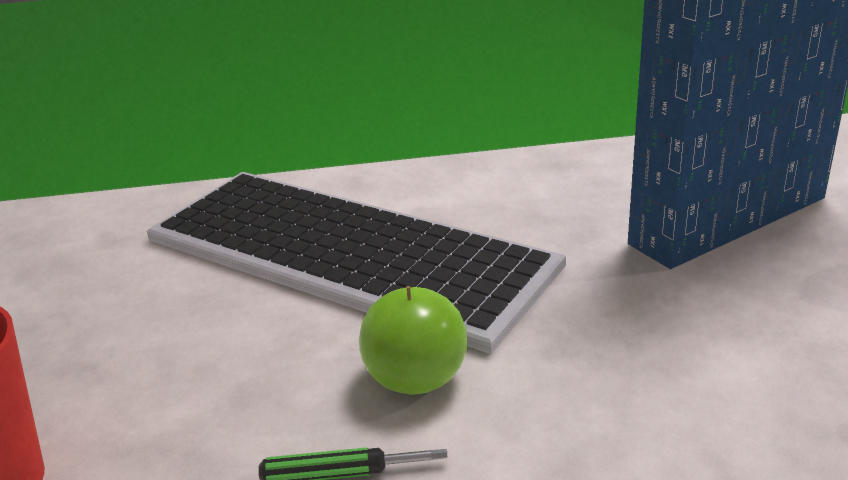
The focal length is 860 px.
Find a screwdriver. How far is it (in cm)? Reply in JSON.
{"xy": [338, 463], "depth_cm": 52.3}
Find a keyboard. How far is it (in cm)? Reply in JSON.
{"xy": [361, 252], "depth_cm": 72.3}
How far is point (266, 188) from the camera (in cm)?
83.5
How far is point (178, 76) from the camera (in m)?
3.67
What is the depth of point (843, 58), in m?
0.71
